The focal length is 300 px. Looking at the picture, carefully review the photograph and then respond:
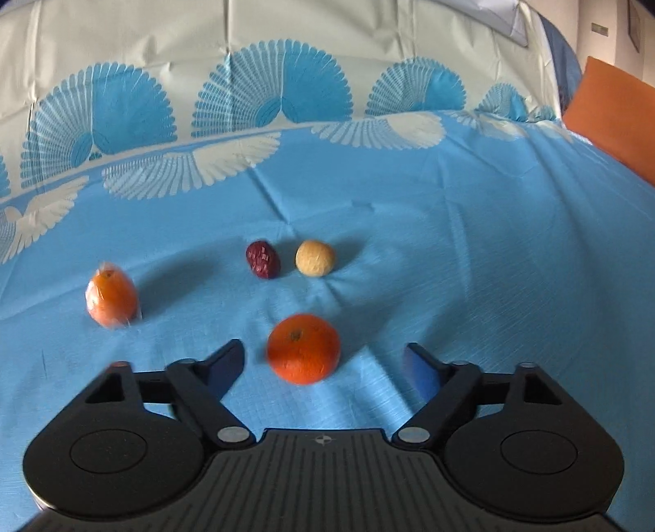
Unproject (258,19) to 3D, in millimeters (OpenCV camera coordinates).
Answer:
(-103, -391, 340)

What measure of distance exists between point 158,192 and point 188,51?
233 millimetres

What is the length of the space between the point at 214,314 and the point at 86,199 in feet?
0.979

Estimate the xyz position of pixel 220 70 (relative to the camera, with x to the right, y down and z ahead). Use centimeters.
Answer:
(-15.5, -30.0, 35.8)

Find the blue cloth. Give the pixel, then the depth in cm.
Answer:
(450, 229), 24.7 cm

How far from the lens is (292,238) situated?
0.236 m

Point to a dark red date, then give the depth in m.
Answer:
(263, 259), 0.205 m

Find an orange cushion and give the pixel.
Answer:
[614,115]

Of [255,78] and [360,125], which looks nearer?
[255,78]

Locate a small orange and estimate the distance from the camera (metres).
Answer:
(303,348), 0.137 metres

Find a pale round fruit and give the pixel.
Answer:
(315, 258)

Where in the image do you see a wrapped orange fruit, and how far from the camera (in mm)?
(111, 301), 156 mm

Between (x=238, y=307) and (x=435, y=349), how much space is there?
0.120 meters

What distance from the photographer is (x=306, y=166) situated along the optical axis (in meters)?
0.333

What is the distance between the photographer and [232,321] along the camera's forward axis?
17.7 centimetres

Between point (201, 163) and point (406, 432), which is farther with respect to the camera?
point (201, 163)

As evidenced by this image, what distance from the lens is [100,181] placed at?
1.080ft

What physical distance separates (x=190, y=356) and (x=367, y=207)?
19.2 cm

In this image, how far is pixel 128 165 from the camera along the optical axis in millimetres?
354

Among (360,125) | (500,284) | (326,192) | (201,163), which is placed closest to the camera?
(500,284)

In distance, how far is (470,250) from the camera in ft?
0.748

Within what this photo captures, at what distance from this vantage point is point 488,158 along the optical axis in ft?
1.258

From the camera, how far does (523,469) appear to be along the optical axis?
0.131 ft
